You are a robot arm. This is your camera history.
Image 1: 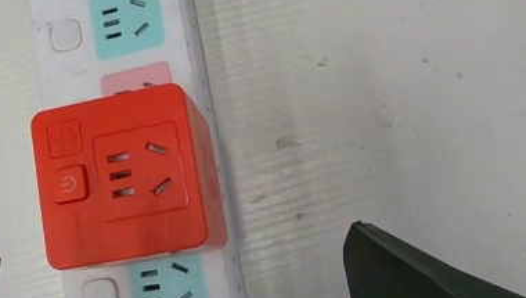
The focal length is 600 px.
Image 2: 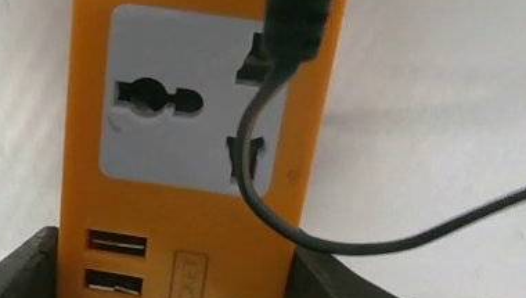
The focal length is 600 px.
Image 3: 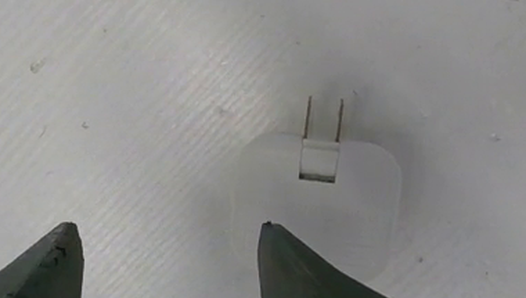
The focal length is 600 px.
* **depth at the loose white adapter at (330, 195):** 242 millimetres
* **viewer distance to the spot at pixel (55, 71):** 259 millimetres
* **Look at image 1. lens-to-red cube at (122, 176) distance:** 207 millimetres
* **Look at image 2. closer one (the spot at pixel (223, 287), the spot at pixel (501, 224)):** the spot at pixel (223, 287)
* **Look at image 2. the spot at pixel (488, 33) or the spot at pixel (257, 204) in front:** the spot at pixel (257, 204)
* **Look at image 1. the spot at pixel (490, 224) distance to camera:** 279 millimetres
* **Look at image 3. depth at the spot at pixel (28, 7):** 259 millimetres
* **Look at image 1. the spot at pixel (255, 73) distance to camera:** 298 millimetres
